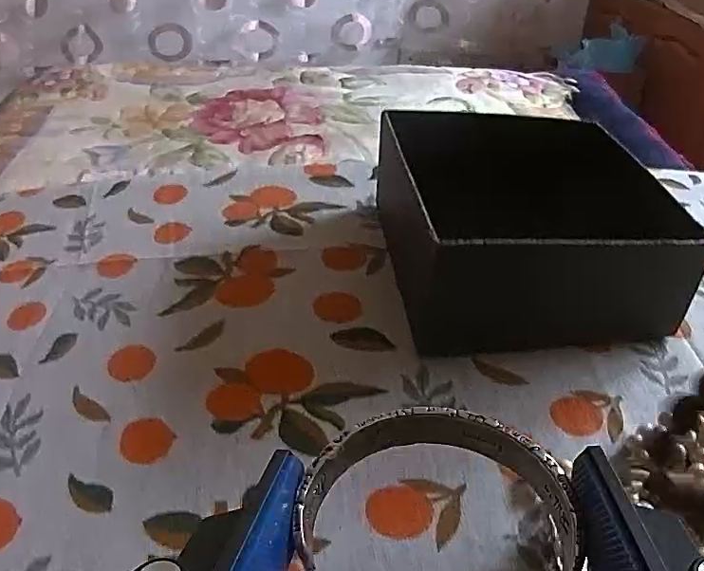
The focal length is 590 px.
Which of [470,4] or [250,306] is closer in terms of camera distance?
[250,306]

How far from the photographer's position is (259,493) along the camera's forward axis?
103 millimetres

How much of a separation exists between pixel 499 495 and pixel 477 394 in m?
0.047

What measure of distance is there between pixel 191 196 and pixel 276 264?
87 mm

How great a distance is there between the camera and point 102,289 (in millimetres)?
265

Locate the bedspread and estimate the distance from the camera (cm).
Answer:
(63, 390), 21.5 cm

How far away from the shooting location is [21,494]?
0.577 feet

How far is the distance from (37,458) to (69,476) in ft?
0.057

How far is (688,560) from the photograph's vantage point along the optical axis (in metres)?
0.072

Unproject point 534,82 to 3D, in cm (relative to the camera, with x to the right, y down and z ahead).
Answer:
(45.4, -53.0, 138.5)

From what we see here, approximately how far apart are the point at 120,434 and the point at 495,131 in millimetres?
238

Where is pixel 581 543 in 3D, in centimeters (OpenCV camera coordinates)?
(4.2, 4.9, 9.7)

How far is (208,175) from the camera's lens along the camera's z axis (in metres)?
0.352

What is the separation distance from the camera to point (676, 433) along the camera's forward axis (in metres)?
0.183

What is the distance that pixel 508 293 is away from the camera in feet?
0.705

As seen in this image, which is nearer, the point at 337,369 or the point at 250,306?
the point at 337,369

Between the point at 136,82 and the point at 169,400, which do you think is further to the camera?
the point at 136,82

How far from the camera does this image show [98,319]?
0.818 ft

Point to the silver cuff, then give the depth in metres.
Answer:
(442, 546), 0.169 metres
